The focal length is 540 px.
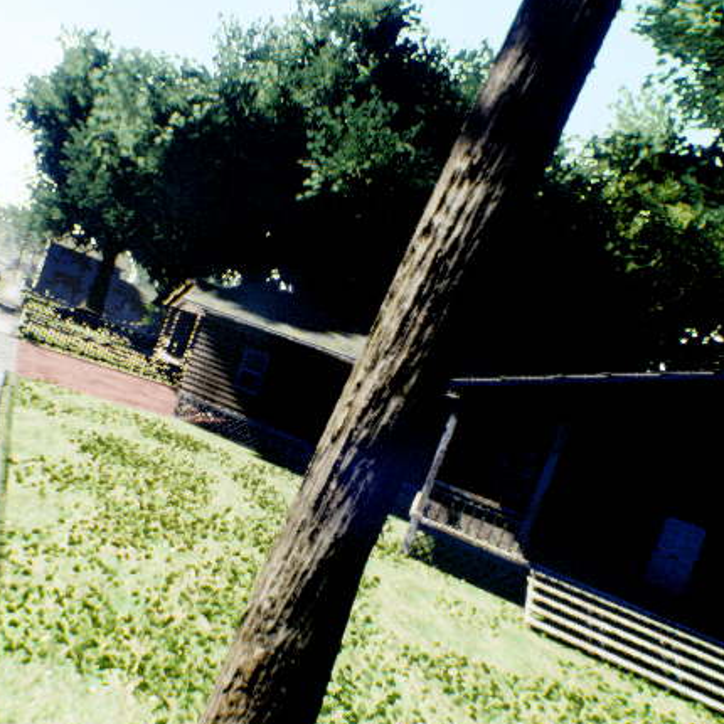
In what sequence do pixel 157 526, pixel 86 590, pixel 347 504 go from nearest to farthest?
pixel 347 504 < pixel 86 590 < pixel 157 526

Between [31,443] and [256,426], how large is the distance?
381 inches

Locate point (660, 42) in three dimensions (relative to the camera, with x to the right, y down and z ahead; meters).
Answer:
(14.29, -15.46, 28.91)

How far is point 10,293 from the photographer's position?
55256mm

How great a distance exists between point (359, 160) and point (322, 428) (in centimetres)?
970

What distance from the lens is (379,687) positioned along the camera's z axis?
6939 mm

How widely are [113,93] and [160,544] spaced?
70.3 ft

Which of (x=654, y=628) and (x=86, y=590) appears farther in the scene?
(x=654, y=628)

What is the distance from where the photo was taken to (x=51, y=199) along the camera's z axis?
199 feet

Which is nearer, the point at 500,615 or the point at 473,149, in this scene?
the point at 473,149

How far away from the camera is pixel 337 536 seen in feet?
8.39

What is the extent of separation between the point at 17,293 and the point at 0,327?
40568 mm

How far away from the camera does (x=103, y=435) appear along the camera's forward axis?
543 inches

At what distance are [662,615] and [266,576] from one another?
14160mm

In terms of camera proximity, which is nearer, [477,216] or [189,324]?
[477,216]

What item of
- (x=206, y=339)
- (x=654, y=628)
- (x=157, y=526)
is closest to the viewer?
(x=157, y=526)

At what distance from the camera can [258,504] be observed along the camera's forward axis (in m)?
13.0

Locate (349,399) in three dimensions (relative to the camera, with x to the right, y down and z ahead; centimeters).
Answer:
(-8, 20, 271)

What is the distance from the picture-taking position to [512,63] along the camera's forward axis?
2721 millimetres

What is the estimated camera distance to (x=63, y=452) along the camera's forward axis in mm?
11134

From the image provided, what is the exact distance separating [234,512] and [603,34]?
36.1 ft

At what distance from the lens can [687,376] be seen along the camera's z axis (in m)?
12.8

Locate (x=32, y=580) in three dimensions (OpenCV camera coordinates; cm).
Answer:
(-404, 267, 606)
